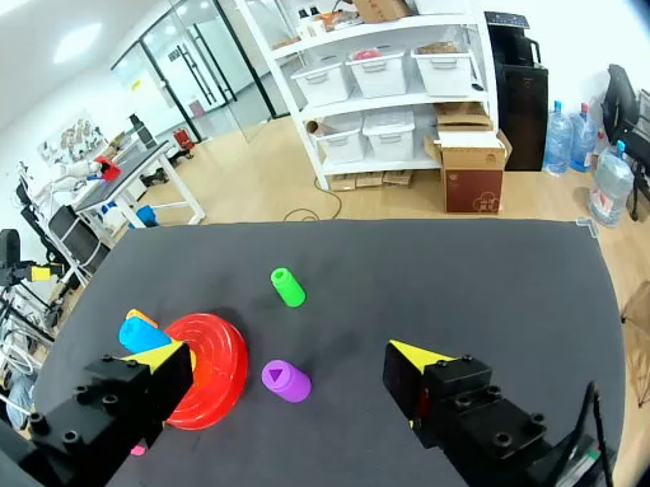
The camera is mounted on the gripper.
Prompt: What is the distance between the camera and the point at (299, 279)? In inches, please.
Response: 14.8 in from the camera.

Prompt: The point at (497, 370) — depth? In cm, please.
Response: Close to 21.3 cm.

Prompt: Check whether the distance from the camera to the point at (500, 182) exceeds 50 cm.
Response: yes

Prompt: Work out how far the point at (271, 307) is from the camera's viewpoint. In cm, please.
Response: About 35.6 cm.

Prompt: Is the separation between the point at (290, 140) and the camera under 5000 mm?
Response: yes

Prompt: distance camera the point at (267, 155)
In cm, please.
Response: Its depth is about 258.5 cm.

